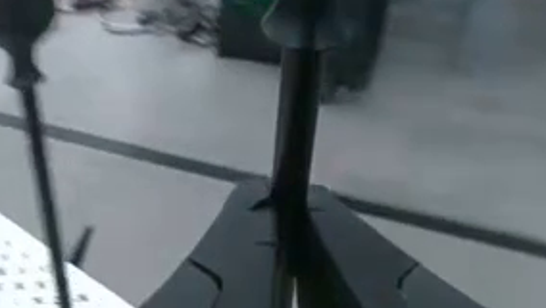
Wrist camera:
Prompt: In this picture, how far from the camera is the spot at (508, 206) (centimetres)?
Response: 210.2 centimetres

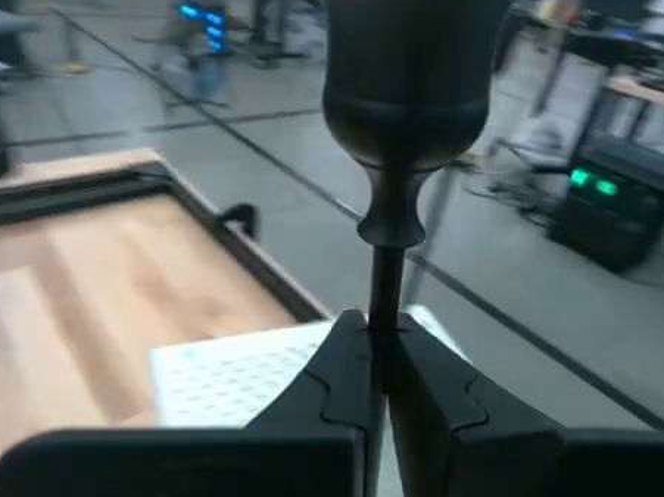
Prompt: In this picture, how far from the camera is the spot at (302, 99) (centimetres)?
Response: 419.5 centimetres

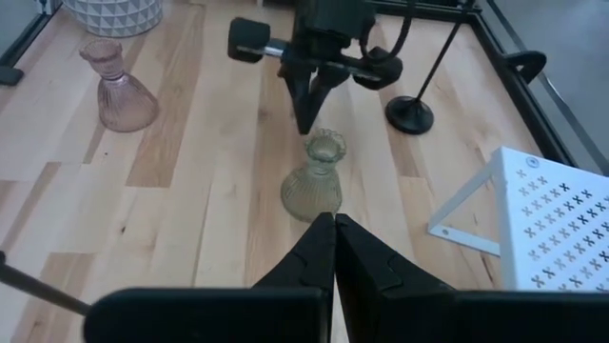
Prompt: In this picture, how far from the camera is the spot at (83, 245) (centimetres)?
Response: 29.1 centimetres

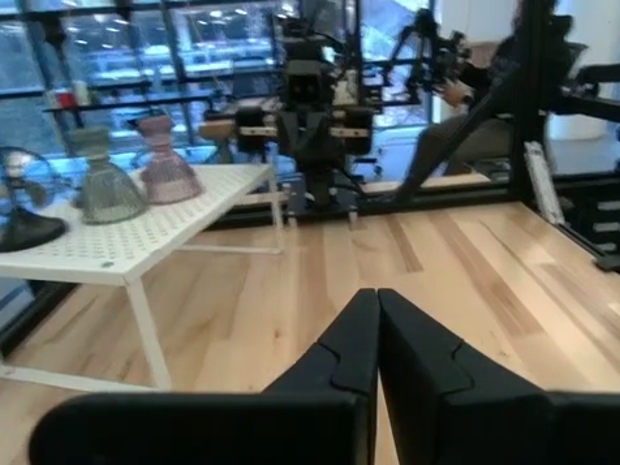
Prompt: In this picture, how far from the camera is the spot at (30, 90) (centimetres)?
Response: 339.3 centimetres

